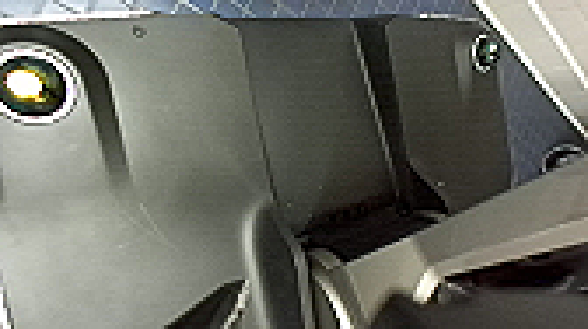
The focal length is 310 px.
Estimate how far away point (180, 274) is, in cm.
28.2
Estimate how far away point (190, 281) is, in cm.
28.6
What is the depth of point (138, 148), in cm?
27.1
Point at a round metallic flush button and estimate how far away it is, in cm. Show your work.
Location: (36, 82)
Edge pixels: (38, 50), (38, 120)
Size in the image = 120 - 50 = 70 px
True size ≈ 5.1 cm
Distance from the camera = focal length * true size / size in the image = 310 * 5.1 / 70 = 22.6 cm
